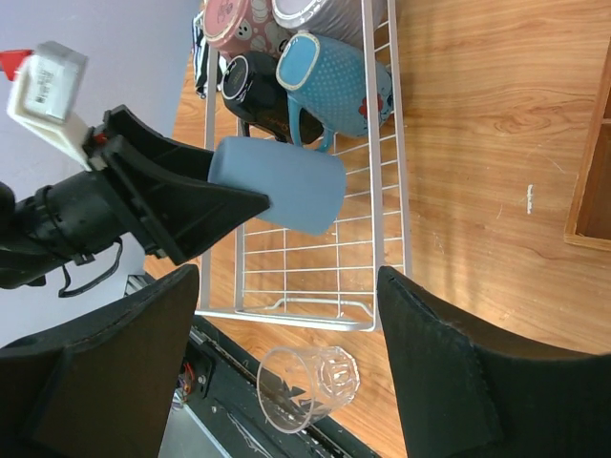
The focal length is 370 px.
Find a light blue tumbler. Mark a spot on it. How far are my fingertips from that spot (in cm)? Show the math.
Where the fingertips would meet: at (286, 275), depth: about 14.9 cm
Light blue tumbler: at (302, 180), depth: about 30.5 cm
Ahead = object depth - fingertip depth = 30.5 - 14.9 = 15.6 cm
Right of the fingertips: about 0.6 cm
Down from the fingertips: about -5.7 cm
Straight-line distance = sqrt(ahead^2 + right^2 + down^2) = sqrt(15.6^2 + 0.6^2 + (-5.7)^2) = 16.6 cm
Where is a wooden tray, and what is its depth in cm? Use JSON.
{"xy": [588, 223], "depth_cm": 28.6}
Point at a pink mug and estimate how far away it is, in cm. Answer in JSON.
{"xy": [239, 26], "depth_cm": 39.6}
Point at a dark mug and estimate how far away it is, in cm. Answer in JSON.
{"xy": [253, 95], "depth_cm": 37.7}
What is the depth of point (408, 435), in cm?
10.8
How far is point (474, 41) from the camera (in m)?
0.376
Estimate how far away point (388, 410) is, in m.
0.393
